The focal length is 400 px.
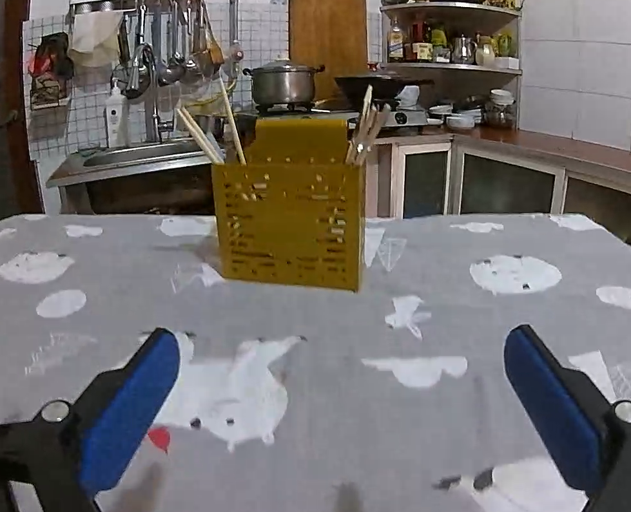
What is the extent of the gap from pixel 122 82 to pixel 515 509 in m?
1.718

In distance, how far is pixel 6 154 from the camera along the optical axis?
1.275m

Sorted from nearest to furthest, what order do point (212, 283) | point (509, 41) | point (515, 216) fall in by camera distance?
point (212, 283) → point (515, 216) → point (509, 41)

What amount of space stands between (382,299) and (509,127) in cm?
183.3

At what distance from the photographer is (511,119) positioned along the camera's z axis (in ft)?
5.852

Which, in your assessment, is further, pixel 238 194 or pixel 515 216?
pixel 515 216

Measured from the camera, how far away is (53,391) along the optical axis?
0.253 meters

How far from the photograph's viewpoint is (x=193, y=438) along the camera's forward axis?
0.230 metres

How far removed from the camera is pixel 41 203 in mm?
1419

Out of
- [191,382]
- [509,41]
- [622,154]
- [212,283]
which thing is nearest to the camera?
[191,382]

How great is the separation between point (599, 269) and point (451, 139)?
4.220 feet

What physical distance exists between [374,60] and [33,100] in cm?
164.4

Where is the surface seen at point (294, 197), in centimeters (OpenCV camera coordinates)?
(-2.1, -5.6, 38.1)

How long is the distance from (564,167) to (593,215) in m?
0.197

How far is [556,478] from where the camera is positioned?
178 mm

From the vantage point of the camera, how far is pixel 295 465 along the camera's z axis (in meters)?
0.214

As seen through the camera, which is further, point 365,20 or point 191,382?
point 365,20

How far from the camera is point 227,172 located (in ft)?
1.264

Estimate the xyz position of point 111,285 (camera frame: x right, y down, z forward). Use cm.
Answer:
(-23.2, 3.8, 41.0)

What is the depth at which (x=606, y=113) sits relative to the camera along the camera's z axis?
1.355m

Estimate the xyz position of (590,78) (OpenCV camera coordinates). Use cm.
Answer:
(126.5, -78.7, 137.2)

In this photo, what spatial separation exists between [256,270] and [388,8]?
1.904 m

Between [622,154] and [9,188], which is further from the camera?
[9,188]
